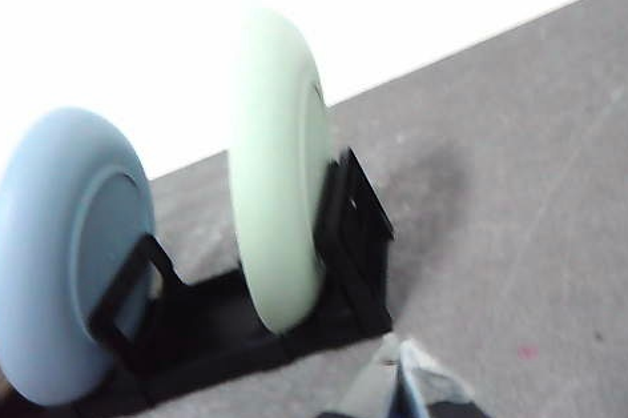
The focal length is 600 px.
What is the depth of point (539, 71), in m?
0.606
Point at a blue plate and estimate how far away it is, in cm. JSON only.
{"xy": [72, 208], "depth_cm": 35.6}
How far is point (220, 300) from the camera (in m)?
0.489
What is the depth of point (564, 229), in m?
0.390
